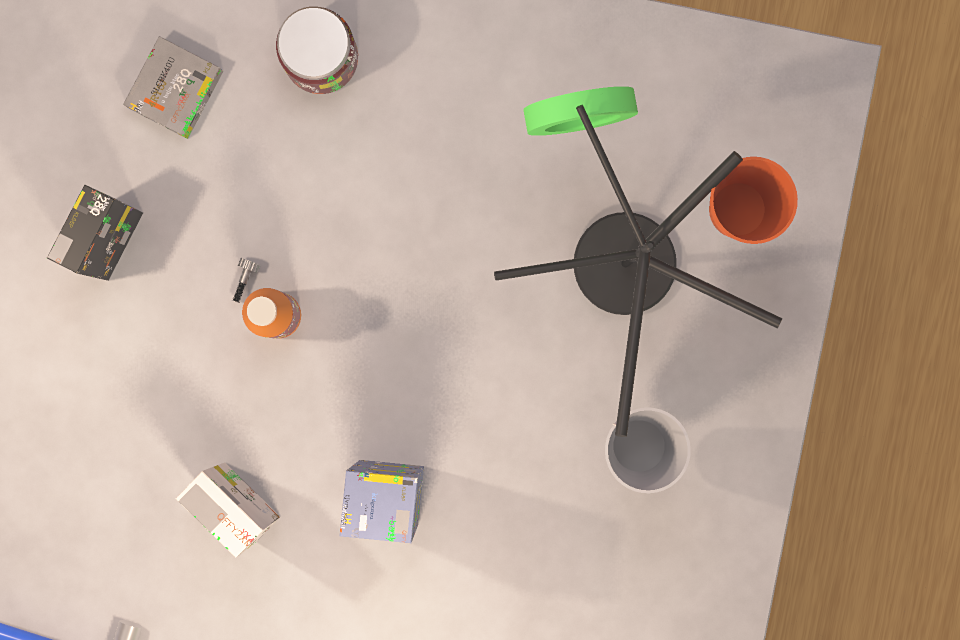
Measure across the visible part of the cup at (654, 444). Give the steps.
True size ≈ 8.7 cm
Opposite edges: (615, 478), (680, 424)
Apparent size = sqrt((680 - 615)^2 + (478 - 424)^2) = 85 px
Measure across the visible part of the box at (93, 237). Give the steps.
True size ≈ 8.6 cm
Opposite edges: (76, 272), (114, 198)
Apparent size = sqrt((114 - 76)^2 + (272 - 198)^2) = 83 px
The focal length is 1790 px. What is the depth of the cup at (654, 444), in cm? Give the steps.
Distance from the camera = focal length * true size / apparent size = 1790 * 8.7 / 85 = 183.2 cm
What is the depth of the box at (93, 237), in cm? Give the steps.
Distance from the camera = focal length * true size / apparent size = 1790 * 8.6 / 83 = 185.5 cm
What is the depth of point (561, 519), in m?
2.00
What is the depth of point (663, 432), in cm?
189.8
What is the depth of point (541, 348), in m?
2.00
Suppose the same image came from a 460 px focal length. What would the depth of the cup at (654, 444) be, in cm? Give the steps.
Distance from the camera = focal length * true size / apparent size = 460 * 8.7 / 85 = 47.1 cm
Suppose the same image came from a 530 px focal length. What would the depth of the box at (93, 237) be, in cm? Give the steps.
Distance from the camera = focal length * true size / apparent size = 530 * 8.6 / 83 = 54.9 cm
